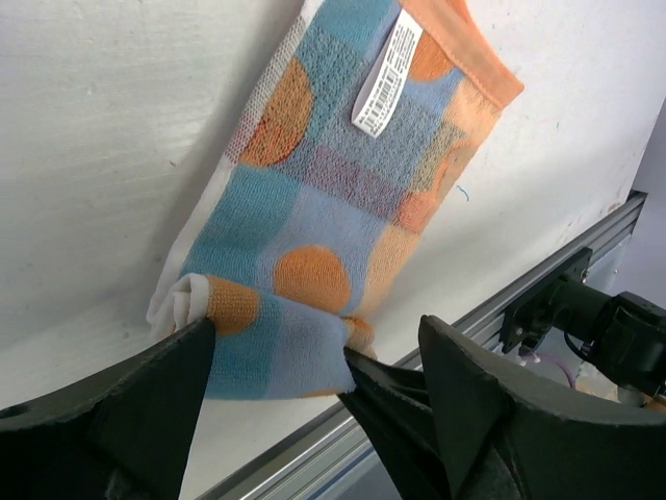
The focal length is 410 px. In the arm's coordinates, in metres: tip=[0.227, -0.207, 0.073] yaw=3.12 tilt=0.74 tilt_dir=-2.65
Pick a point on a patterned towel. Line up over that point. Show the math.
Patterned towel: at (299, 234)
Going straight down, the gripper lands at: (249, 263)
Error right in the image: about 0.026 m
Error up in the image: about 0.007 m
Image right, in the arm's axes = (cos(yaw), sin(yaw)) = (cos(3.12), sin(3.12)) = (-1.000, 0.022)
Image up, in the arm's axes = (-sin(yaw), cos(yaw)) = (-0.022, -1.000)
Move = error right * image right + error up * image up = 0.026 * (-1.000, 0.022) + 0.007 * (-0.022, -1.000) = (-0.026, -0.006) m
New position = tip + move = (0.227, -0.207) + (-0.026, -0.006) = (0.201, -0.213) m
Distance to move = sqrt((-0.026)^2 + (-0.006)^2) = 0.027 m
Lined up before moving (within 0.02 m)? 0.027 >= 0.02, so no
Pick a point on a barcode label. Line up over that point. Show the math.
Barcode label: at (376, 104)
Going straight down, the gripper lands at: (249, 263)
Error right in the image: about 0.068 m
Error up in the image: about 0.063 m
Image right, in the arm's axes = (cos(yaw), sin(yaw)) = (cos(3.12), sin(3.12)) = (-1.000, 0.022)
Image up, in the arm's axes = (-sin(yaw), cos(yaw)) = (-0.022, -1.000)
Move = error right * image right + error up * image up = 0.068 * (-1.000, 0.022) + 0.063 * (-0.022, -1.000) = (-0.069, -0.062) m
New position = tip + move = (0.227, -0.207) + (-0.069, -0.062) = (0.158, -0.269) m
Distance to move = sqrt((-0.069)^2 + (-0.062)^2) = 0.093 m
Lined up before moving (within 0.02 m)? 0.093 >= 0.02, so no
